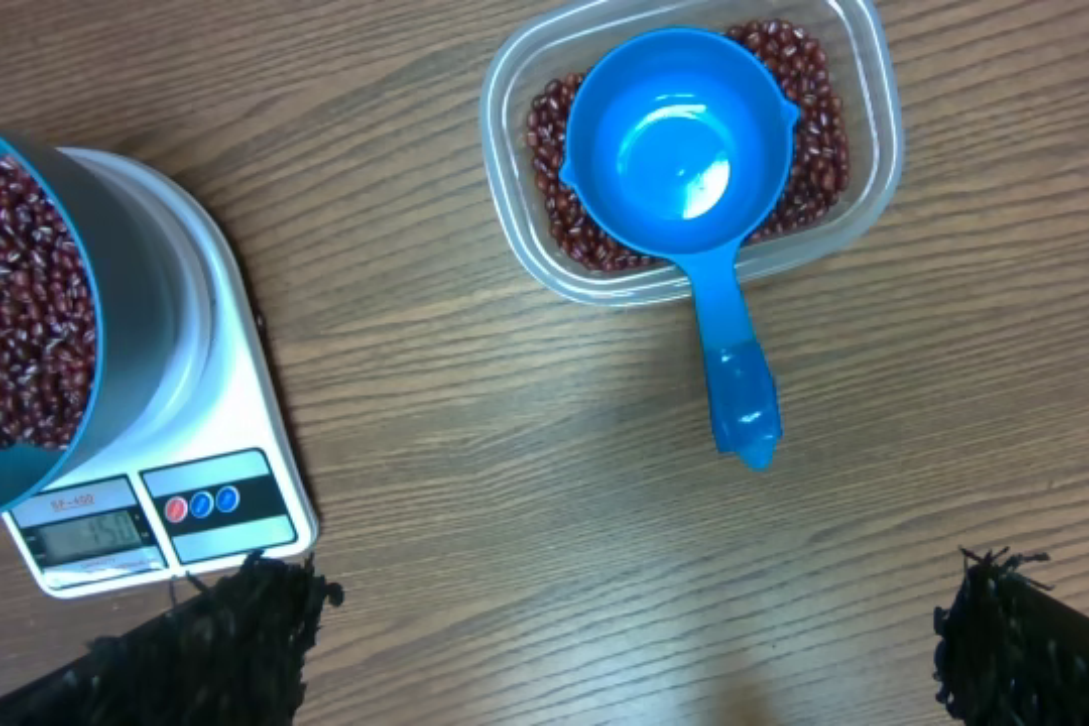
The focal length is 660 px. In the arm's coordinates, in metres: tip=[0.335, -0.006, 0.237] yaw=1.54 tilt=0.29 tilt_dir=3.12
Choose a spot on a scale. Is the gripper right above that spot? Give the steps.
Scale: pixel (188, 497)
Where the gripper would land: (640, 362)
Offset right in the picture ≈ -0.233 m
Offset up in the picture ≈ -0.069 m
Picture right, in the arm's axes = (cos(yaw), sin(yaw)) = (cos(1.54), sin(1.54)) = (0.031, 1.000)
Picture up, in the arm's axes = (-sin(yaw), cos(yaw)) = (-1.000, 0.031)
Move = offset right × picture right + offset up × picture up = -0.233 × (0.031, 1.000) + (-0.069) × (-1.000, 0.031) = (0.062, -0.235) m
New position = tip + move = (0.335, -0.006) + (0.062, -0.235) = (0.397, -0.241) m
Length of the move = √(0.062² + (-0.235)²) = 0.243 m
Lined up (within 0.02 m)? 0.243 ≥ 0.02, so no
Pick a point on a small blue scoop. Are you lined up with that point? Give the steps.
Small blue scoop: pixel (680, 124)
Where the gripper would land: (640, 362)
Offset right in the picture ≈ 0.017 m
Offset up in the picture ≈ 0.113 m
Picture right, in the arm's axes = (cos(yaw), sin(yaw)) = (cos(1.54), sin(1.54)) = (0.031, 1.000)
Picture up, in the arm's axes = (-sin(yaw), cos(yaw)) = (-1.000, 0.031)
Move = offset right × picture right + offset up × picture up = 0.017 × (0.031, 1.000) + 0.113 × (-1.000, 0.031) = (-0.112, 0.021) m
New position = tip + move = (0.335, -0.006) + (-0.112, 0.021) = (0.223, 0.015) m
Length of the move = √((-0.112)² + 0.021²) = 0.114 m
Lined up (within 0.02 m)? 0.114 ≥ 0.02, so no
